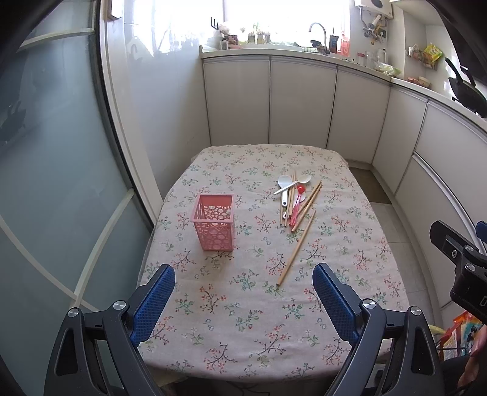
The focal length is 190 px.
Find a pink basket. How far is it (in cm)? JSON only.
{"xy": [218, 220], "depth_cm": 32.7}
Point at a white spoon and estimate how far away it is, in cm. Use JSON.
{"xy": [303, 180], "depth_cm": 58.3}
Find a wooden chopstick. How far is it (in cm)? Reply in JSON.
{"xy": [298, 246], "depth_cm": 39.9}
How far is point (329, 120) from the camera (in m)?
1.006
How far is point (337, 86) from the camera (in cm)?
83.9
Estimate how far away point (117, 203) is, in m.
0.326
